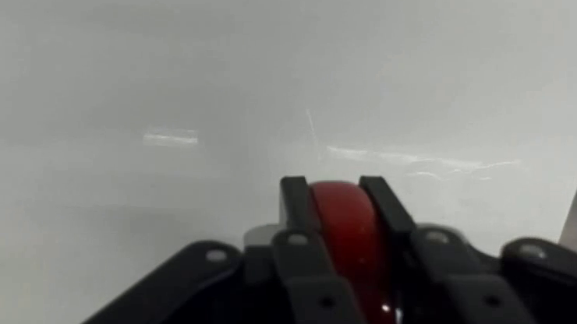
<question>What's the range from the camera to the red handle at column 351, row 233, in m? Return JSON.</question>
<answer>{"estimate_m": 0.142}</answer>
<question>depth check: the surface at column 349, row 269 vs the surface at column 561, row 79, which is farther
Return JSON.</question>
<answer>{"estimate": "surface at column 561, row 79"}</answer>
<question>What's the camera's distance to the surface at column 393, row 125, in m? Return JSON.</question>
<answer>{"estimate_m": 0.254}</answer>
<question>From the camera's viewpoint, is the surface at column 339, row 191 closer in than the surface at column 19, row 138? Return JSON.</question>
<answer>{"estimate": true}</answer>
<question>What distance separates the surface at column 306, row 75 from the camera, in m? Return JSON.</question>
<answer>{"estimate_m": 0.240}</answer>
<question>depth from camera for the surface at column 175, row 236
Measure in m. Return JSON.</question>
<answer>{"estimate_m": 0.265}</answer>
